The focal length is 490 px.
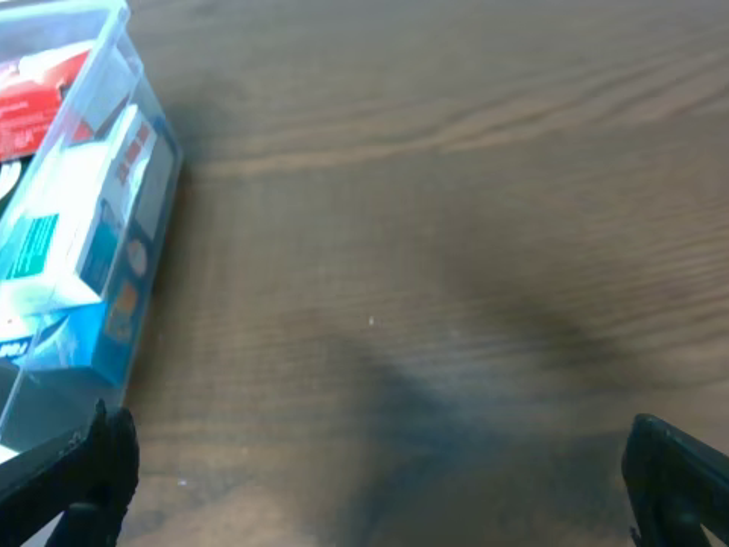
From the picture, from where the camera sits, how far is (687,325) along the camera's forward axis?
0.216m

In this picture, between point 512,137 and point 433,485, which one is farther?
point 512,137

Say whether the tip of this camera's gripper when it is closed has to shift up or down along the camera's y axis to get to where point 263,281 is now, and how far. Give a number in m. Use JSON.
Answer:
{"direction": "up", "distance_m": 0.030}

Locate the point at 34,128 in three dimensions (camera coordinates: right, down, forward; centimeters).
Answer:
(-16.5, -7.3, 24.9)

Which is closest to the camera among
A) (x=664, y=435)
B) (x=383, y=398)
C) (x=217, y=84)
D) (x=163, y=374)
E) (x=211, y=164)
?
(x=664, y=435)

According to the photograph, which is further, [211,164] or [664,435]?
[211,164]

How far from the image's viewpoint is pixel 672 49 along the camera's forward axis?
33.1 cm

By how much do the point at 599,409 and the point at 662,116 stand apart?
7.81 inches

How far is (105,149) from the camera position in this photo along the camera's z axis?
0.838 ft

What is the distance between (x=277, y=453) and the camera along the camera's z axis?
21.3 cm

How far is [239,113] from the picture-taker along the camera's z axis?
1.178ft

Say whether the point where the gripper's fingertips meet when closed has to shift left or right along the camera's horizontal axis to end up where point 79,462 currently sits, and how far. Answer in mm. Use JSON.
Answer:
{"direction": "left", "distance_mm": 49}

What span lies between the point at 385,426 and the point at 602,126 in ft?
0.737

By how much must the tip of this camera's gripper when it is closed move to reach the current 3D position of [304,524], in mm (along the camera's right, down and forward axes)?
(-26, 65, 100)

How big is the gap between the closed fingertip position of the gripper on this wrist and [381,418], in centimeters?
12.3

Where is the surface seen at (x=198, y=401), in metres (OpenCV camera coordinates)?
(-0.078, 0.060, 0.232)

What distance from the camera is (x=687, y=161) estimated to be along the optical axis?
0.888 ft

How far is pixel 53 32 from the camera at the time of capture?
0.920 ft

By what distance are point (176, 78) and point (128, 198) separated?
0.185 metres

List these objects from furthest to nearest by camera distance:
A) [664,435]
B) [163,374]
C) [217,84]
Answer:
[217,84] > [163,374] > [664,435]

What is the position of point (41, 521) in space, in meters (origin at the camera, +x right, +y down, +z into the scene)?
(-0.047, 0.036, 0.073)

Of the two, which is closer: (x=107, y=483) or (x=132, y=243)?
(x=107, y=483)

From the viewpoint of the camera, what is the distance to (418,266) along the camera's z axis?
258mm

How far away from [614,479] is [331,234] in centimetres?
17.9

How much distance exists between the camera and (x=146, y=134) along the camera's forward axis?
286 millimetres

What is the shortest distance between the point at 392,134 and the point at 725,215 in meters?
0.194

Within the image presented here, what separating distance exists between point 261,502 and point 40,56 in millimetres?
266
